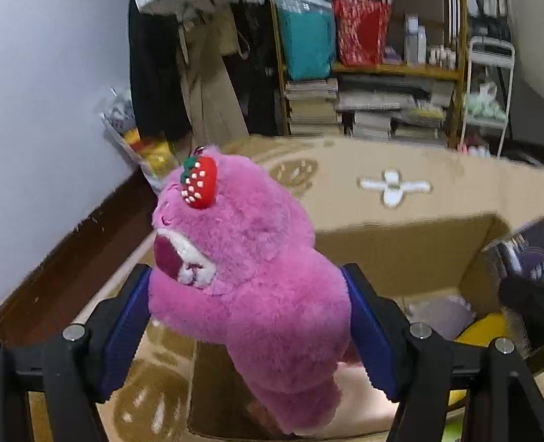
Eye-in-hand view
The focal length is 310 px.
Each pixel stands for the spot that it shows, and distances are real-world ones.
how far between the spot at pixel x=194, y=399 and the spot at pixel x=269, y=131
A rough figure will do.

It comes to 46 in.

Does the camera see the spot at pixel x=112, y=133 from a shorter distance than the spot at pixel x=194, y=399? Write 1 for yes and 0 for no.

0

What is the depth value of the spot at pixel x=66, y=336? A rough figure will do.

Around 3 in.

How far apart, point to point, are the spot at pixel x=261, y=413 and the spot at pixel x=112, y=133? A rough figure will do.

Around 42 in, point to point.

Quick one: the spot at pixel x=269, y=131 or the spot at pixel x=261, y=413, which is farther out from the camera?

Probably the spot at pixel x=269, y=131.

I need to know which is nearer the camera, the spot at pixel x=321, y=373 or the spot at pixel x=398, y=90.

Should be the spot at pixel x=321, y=373.

